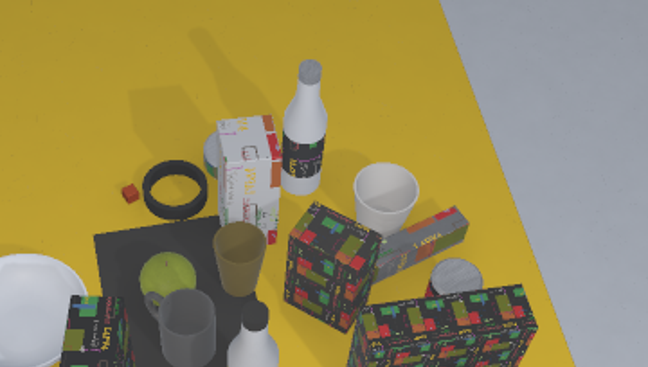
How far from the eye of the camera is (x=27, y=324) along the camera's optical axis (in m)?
1.268

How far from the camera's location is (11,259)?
4.211 ft

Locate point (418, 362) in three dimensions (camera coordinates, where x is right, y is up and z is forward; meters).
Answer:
(0.113, -0.214, 1.155)

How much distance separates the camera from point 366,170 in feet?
4.526

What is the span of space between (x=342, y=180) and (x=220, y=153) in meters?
0.259

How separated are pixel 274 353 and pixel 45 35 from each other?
779 millimetres

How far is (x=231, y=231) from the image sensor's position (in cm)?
129.5

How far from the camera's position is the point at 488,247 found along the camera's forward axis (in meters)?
1.413

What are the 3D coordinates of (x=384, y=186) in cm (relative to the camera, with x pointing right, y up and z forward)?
(8.6, -0.4, 141.3)

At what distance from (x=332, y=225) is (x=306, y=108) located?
0.186 m

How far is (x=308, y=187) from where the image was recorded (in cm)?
143.6

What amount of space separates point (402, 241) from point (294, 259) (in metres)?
0.183

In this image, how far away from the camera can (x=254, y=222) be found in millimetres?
1334

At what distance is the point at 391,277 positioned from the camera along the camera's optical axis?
136.6cm
